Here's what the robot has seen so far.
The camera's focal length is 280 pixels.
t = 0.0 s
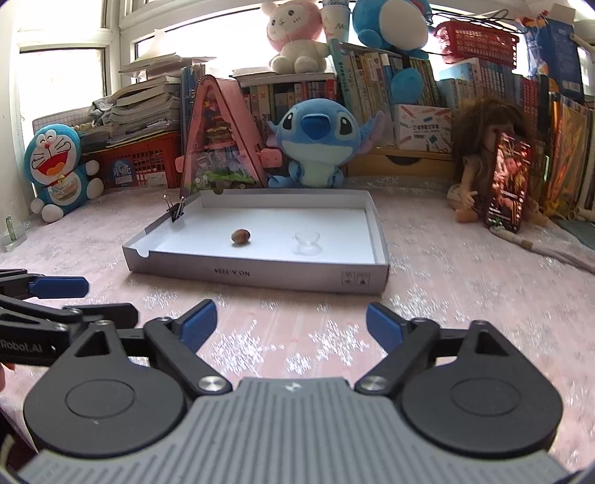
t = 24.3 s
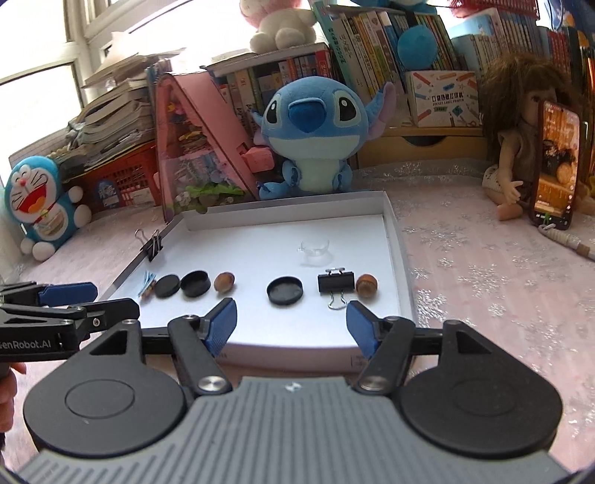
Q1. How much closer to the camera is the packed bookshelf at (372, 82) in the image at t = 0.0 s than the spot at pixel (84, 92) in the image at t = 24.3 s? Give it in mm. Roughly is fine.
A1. 84 mm

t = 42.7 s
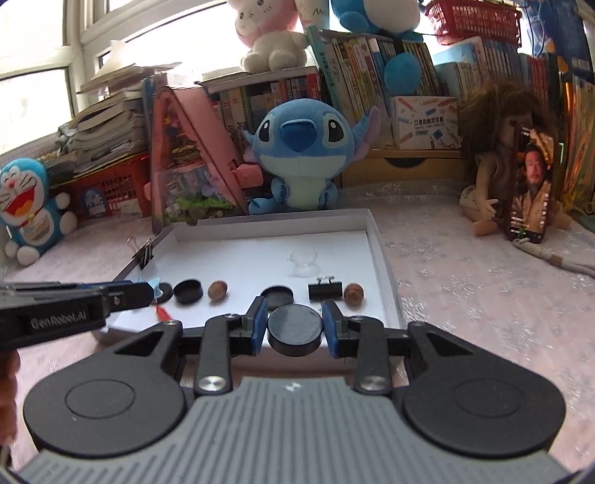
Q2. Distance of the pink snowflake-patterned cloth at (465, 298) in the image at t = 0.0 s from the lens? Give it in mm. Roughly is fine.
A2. 238 mm

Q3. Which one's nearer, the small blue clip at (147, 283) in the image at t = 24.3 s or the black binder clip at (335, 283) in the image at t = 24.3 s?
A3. The black binder clip

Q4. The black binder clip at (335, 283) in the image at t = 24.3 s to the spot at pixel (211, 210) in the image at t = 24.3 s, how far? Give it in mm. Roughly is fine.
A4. 232 mm

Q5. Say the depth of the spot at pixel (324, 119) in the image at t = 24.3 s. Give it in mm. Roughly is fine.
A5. 315 mm

